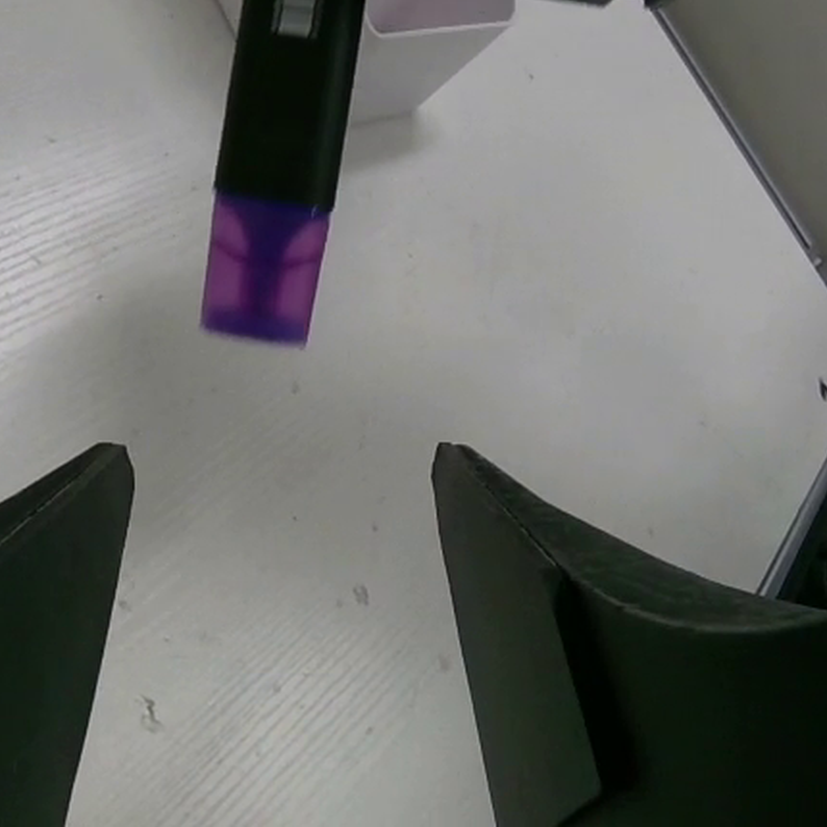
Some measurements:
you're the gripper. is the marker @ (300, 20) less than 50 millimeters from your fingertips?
nope
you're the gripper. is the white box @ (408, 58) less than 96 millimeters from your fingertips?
nope
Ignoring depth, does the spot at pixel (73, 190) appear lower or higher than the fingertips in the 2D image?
higher
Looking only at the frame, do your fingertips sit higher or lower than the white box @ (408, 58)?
lower
